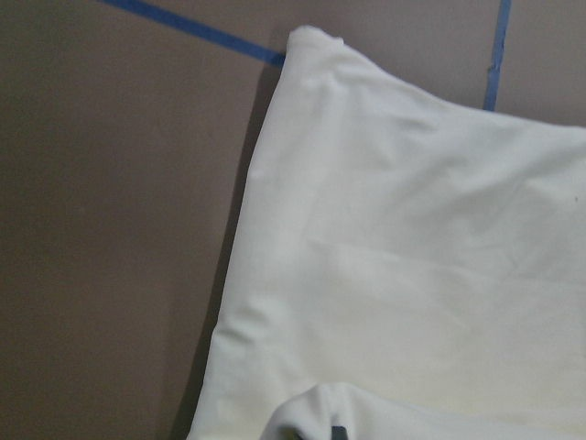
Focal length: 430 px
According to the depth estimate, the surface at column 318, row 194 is 29.2 cm from the camera.
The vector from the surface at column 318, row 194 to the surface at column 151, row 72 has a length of 13.7 cm.
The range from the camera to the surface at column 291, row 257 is 28.5 cm.
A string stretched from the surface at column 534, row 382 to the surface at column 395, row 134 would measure 20.9 cm.
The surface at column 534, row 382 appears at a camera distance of 31.2 cm.
